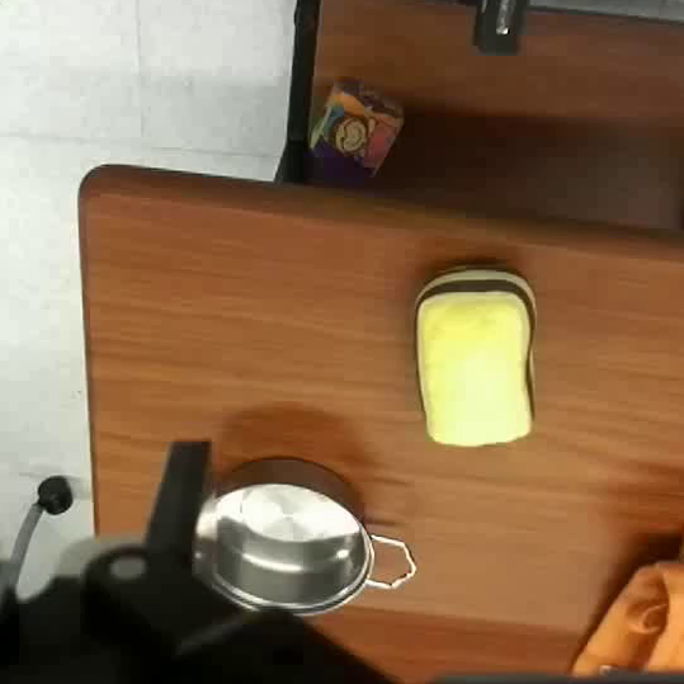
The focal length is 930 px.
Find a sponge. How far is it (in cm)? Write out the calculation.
Location: (475, 302)
Opposite edges: (475, 269), (475, 446)
Span in pixels = 446 - 269 = 177 px
Real span ≈ 8.1 cm
Distance from the camera = focal length · real span / span in pixels = 930 · 8.1 / 177 = 42.6 cm
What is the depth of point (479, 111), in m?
1.087
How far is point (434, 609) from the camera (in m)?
0.568
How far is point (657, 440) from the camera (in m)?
0.477
